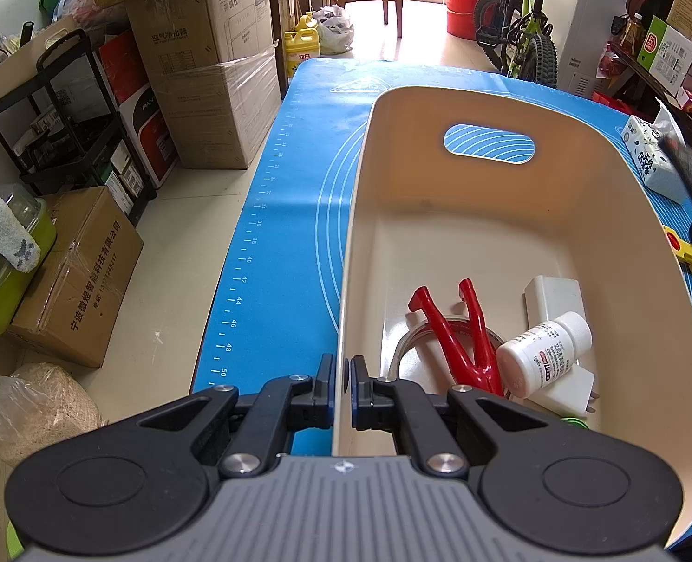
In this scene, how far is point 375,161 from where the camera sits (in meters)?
0.231

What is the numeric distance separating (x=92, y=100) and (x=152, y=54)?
0.670ft

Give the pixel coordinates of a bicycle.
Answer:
(526,32)

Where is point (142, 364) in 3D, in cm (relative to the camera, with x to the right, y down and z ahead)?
(-46.4, 19.0, 67.8)

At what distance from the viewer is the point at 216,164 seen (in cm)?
99.5

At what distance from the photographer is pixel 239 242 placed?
29.0cm

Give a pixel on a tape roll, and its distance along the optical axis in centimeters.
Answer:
[410,343], 23.7 centimeters

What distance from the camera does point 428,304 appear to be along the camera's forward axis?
228mm

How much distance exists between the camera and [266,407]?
8.2 cm

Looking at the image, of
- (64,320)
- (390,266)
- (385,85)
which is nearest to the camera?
(390,266)

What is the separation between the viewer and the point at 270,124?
3.562ft

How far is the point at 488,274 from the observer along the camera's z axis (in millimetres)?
269

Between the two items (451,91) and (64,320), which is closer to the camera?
(451,91)

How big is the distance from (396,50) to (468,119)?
1.689m

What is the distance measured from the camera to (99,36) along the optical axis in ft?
1.774

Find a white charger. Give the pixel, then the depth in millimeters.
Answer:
(554, 297), 227 millimeters

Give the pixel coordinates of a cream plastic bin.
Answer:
[484, 199]

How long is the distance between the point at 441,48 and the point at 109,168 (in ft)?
5.717

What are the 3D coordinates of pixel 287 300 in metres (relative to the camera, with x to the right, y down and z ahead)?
(-0.044, 0.015, 0.260)

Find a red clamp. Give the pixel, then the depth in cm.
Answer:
(480,340), 20.9 cm

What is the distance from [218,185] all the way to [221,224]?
0.162m

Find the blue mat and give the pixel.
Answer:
[298, 171]
